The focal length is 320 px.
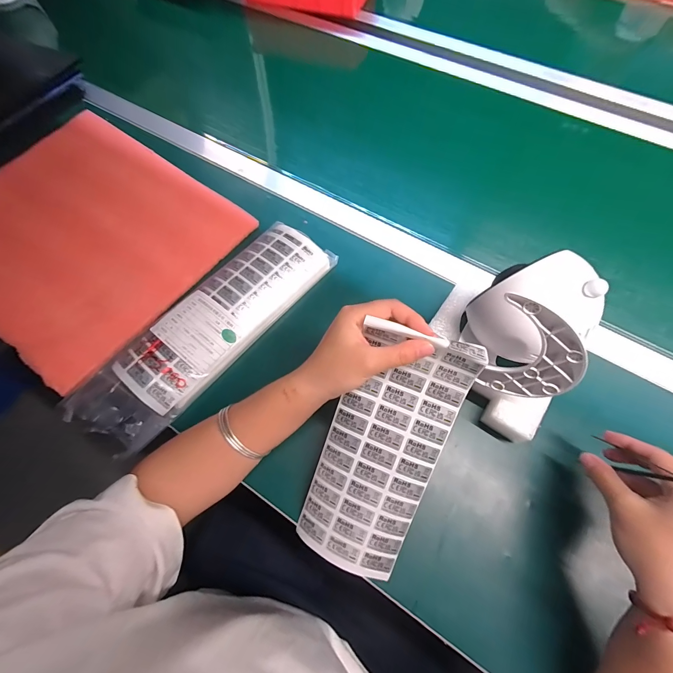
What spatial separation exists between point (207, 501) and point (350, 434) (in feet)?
0.511

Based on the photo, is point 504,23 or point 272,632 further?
point 504,23

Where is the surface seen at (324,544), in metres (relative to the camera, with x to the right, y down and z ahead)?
(-0.011, 0.198, 0.303)

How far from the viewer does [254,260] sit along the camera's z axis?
415 millimetres

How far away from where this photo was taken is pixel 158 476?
0.291 metres

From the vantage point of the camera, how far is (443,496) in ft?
1.083

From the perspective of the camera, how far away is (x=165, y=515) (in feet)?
0.926

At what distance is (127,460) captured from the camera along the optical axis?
350mm

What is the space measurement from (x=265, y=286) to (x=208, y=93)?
97.8 cm

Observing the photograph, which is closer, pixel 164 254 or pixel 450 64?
pixel 164 254

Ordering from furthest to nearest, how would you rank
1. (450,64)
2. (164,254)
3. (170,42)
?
(170,42), (450,64), (164,254)

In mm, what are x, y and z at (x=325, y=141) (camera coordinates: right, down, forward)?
(-38, -650, 1063)

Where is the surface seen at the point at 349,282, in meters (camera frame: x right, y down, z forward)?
(0.018, -0.076, 0.448)

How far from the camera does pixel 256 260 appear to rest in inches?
16.34

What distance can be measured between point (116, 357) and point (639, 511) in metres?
0.520

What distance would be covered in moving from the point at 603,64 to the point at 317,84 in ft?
2.810

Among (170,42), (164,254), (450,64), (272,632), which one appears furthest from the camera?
(170,42)

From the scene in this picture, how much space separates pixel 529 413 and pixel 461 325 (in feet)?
0.376

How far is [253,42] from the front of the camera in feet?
2.788

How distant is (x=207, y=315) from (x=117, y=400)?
13.6cm

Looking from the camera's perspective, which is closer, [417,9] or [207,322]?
[207,322]

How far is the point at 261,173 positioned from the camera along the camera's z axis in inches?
39.58

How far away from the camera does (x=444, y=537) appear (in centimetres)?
31.7
